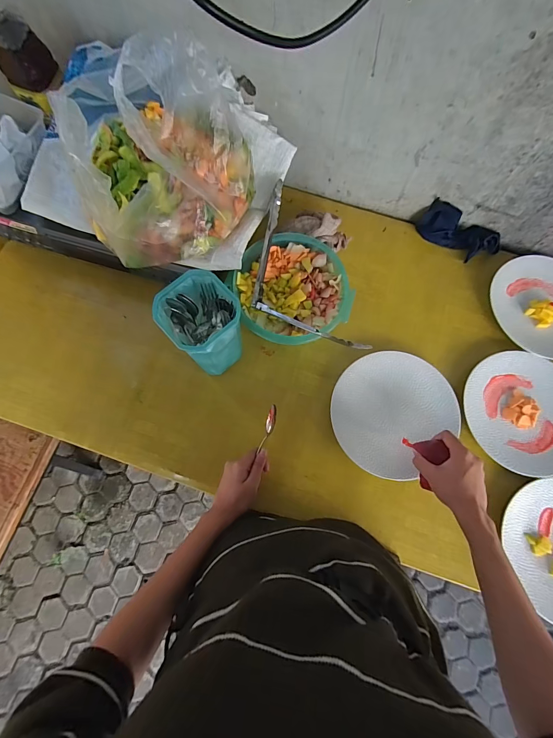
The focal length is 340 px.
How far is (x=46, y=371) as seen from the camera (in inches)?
22.37

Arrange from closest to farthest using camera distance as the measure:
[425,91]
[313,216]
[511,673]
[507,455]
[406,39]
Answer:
[511,673], [406,39], [425,91], [507,455], [313,216]

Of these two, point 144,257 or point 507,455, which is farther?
point 507,455

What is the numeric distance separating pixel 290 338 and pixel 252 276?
0.434 feet

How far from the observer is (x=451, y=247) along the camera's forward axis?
0.66 meters

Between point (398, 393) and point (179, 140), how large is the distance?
1.635ft

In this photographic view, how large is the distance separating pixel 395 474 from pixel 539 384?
0.989 feet

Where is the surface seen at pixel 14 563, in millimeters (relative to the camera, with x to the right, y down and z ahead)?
(-901, 671, 1167)

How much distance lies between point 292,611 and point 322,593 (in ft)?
0.12

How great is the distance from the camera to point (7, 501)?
767 mm

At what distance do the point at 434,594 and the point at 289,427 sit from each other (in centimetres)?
106.5

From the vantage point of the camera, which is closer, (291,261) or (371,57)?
(371,57)

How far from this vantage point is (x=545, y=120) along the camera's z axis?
44.8 cm

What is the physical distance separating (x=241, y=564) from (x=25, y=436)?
70.2 centimetres

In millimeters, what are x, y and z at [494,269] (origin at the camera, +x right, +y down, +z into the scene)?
(407, -185, 632)

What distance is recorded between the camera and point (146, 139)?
1.337ft

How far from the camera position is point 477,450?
53.3 centimetres

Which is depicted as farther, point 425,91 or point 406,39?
point 425,91

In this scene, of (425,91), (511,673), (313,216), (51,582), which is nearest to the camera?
(511,673)

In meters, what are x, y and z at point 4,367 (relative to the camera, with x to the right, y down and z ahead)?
(-0.456, -0.003, 0.569)

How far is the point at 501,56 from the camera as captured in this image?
0.40 meters

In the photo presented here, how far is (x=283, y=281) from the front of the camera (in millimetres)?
582

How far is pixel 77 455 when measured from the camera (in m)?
1.24
